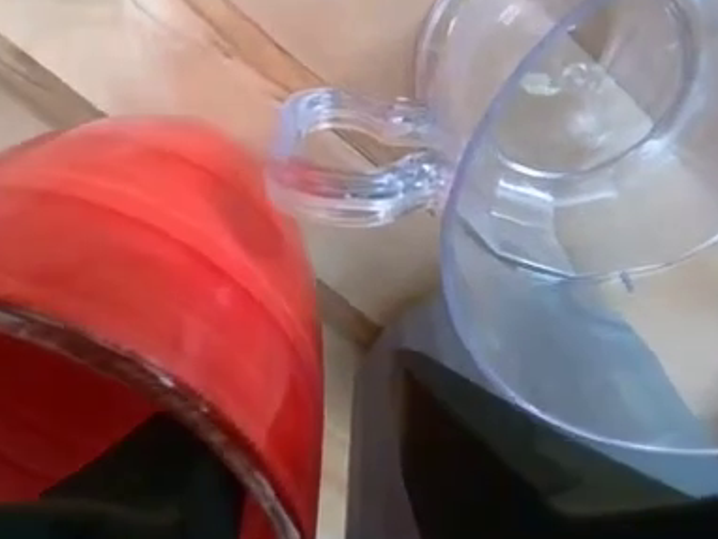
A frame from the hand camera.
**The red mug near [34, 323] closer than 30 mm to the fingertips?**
Nope.

